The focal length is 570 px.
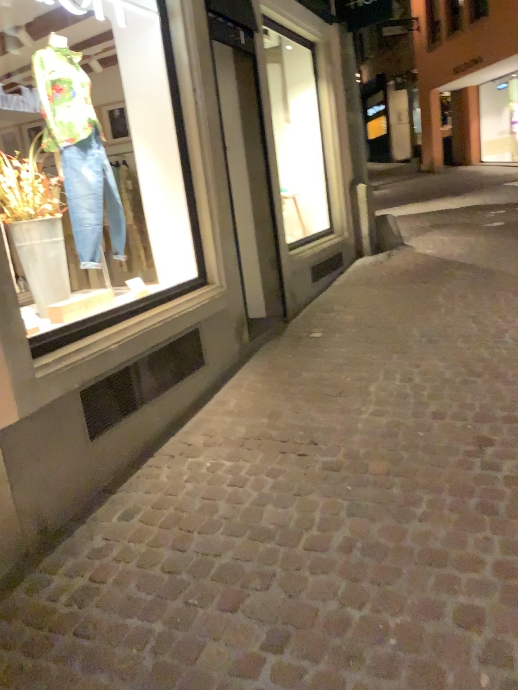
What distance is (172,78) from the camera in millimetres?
3604

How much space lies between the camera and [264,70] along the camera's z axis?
14.7 ft

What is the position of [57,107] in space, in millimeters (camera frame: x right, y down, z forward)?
(-1179, -1347, 3361)

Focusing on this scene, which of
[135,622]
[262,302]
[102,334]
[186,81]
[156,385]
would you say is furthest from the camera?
[262,302]

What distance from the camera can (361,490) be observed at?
2.33 metres

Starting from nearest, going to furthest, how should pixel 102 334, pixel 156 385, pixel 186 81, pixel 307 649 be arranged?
pixel 307 649, pixel 102 334, pixel 156 385, pixel 186 81

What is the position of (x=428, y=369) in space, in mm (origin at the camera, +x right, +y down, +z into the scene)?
(1017, 189, 3406)

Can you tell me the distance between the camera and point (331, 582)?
186 centimetres

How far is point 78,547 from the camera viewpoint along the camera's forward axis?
2.25 m

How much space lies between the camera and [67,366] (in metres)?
2.48

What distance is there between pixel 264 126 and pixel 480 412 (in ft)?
9.58

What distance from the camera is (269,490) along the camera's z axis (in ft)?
7.99

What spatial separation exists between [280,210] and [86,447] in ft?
9.78

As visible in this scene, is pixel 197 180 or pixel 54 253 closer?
pixel 54 253

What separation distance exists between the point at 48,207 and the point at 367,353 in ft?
7.03

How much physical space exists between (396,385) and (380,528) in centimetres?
129

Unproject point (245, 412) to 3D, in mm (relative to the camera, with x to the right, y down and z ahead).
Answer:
(-69, 419, 3205)

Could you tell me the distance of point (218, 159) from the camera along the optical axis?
377cm

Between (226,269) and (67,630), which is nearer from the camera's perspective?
(67,630)

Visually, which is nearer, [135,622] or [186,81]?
[135,622]

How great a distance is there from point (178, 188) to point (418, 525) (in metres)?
2.65

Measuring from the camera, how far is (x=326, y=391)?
3.32 m

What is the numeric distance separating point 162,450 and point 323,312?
229 cm
